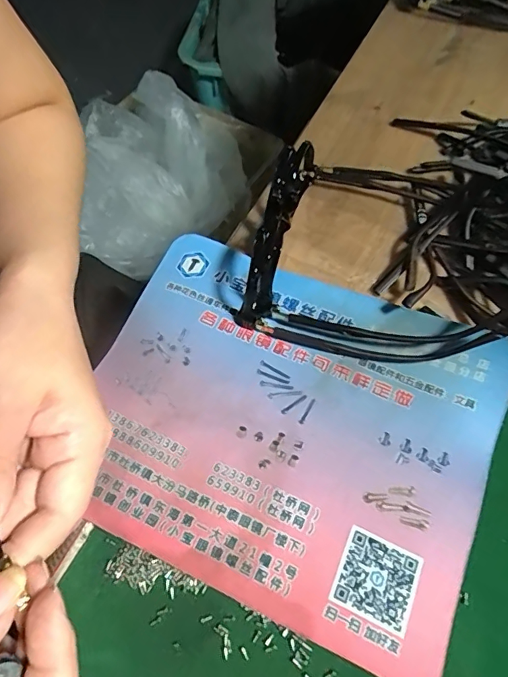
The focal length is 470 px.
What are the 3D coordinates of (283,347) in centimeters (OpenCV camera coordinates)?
(1.9, 0.6, 30.2)

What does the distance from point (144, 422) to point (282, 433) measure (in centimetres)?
8.1

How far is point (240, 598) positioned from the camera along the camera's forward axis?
0.233 m

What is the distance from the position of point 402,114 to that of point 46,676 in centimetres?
43.7

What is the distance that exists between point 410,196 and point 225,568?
11.20 inches

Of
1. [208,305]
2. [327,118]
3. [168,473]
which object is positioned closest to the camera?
[168,473]

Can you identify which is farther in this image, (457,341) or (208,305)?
(208,305)

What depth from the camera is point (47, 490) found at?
7.41 inches

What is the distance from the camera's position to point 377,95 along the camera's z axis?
0.431 metres

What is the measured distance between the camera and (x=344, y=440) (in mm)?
275

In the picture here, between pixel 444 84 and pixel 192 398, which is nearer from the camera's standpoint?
pixel 192 398

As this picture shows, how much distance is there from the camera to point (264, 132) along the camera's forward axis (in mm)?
1027

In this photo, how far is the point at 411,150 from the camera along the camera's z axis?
397 mm

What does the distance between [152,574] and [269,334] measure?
0.153 meters

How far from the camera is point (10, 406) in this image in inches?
7.28

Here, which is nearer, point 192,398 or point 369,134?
point 192,398

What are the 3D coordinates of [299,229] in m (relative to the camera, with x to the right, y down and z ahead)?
(0.034, -0.081, 0.353)

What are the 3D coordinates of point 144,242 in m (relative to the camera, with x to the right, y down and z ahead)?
(-0.182, -0.159, 0.781)

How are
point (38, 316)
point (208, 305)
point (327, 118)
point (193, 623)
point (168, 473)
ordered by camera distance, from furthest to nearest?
point (327, 118), point (208, 305), point (168, 473), point (193, 623), point (38, 316)

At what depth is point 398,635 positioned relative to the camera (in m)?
0.227

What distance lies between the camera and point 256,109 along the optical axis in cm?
106.3

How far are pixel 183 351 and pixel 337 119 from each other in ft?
0.795

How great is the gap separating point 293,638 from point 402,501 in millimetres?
89
